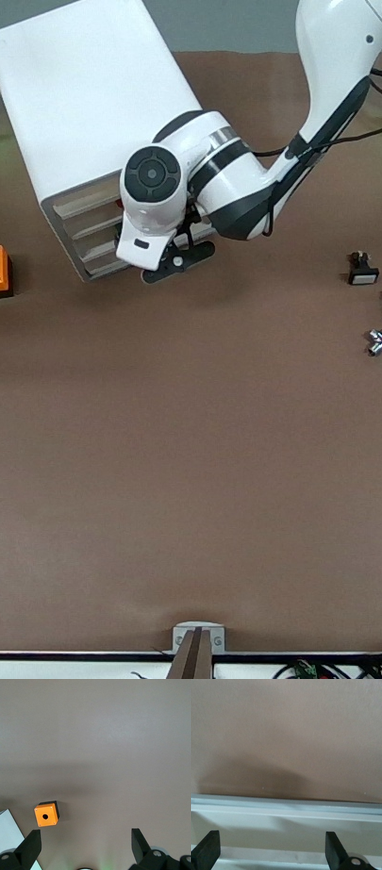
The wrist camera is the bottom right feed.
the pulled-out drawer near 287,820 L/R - Right.
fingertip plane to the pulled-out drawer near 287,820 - 1.7 in.
